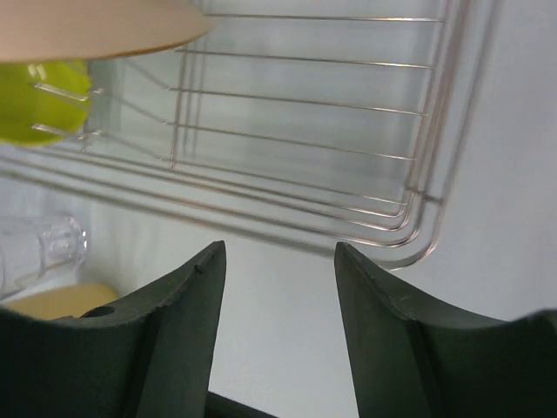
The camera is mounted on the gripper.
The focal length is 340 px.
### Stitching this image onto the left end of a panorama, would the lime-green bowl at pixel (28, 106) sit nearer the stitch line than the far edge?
No.

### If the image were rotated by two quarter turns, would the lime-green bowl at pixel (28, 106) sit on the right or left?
Right.

